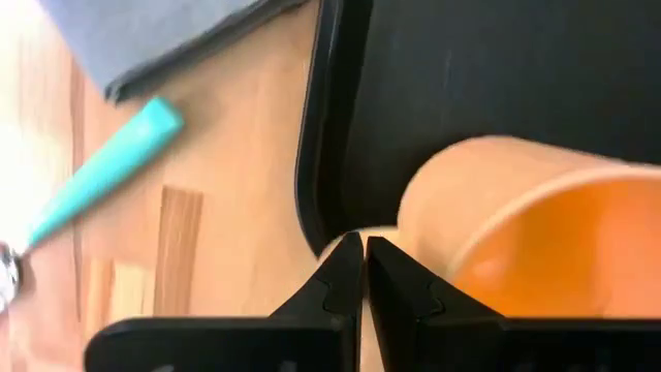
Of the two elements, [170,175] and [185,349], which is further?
[170,175]

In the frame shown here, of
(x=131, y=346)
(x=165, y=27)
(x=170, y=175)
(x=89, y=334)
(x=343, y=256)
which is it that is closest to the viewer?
(x=131, y=346)

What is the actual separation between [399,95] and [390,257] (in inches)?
4.07

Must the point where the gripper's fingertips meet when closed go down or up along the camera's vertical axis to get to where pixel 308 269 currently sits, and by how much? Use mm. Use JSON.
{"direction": "down", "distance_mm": 27}

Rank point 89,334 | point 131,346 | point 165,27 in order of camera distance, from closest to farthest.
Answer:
1. point 131,346
2. point 165,27
3. point 89,334

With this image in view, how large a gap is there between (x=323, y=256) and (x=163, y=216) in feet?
0.308

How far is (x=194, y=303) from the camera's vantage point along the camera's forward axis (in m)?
0.202

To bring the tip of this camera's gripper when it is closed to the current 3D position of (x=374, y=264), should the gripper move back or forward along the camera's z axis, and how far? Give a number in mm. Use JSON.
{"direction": "back", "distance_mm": 23}

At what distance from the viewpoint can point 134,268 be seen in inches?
7.78

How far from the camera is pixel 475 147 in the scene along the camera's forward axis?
156 millimetres

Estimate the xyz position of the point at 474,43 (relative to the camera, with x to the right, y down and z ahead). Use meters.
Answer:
(0.067, -0.069, 0.159)

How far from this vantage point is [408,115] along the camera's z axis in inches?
6.60

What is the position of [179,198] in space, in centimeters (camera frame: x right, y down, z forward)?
(-8.6, 0.5, 18.6)

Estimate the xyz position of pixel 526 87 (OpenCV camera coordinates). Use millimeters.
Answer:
(94, -50, 163)

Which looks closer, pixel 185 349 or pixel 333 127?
pixel 185 349

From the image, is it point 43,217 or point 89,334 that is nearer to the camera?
point 43,217

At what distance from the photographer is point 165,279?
0.199 meters

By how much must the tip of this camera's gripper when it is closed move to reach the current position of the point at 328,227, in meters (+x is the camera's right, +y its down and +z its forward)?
(-0.012, 0.001, 0.066)

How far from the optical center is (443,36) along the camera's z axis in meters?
0.158

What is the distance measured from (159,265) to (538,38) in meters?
0.234

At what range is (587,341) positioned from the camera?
3.5cm

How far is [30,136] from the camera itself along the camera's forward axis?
180 millimetres

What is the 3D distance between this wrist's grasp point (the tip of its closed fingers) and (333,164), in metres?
0.068

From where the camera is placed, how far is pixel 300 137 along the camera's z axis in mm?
166

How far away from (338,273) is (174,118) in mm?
131

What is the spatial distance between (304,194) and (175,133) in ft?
0.242
